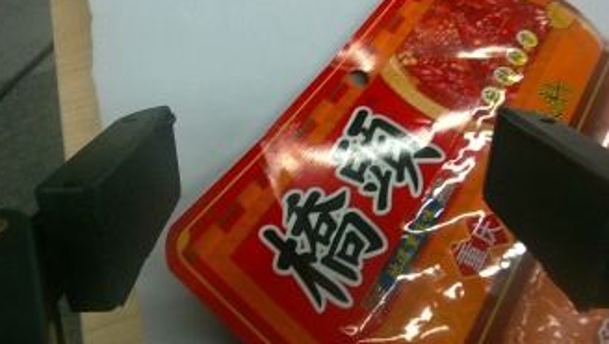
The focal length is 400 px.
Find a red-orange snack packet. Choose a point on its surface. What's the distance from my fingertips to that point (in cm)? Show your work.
Where the fingertips would meet: pixel (325, 133), depth ≈ 10.8 cm
Red-orange snack packet: pixel (344, 250), depth ≈ 12.0 cm
Forward = object depth - fingertip depth = 12.0 - 10.8 = 1.2 cm
Right of the fingertips ≈ 0.6 cm
Down from the fingertips ≈ 3.4 cm
Total distance = √(forward² + right² + down²) = √(1.2² + 0.6² + 3.4²) = 3.7 cm
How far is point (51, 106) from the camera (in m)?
0.972
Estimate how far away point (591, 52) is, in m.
0.156
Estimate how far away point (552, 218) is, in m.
0.079
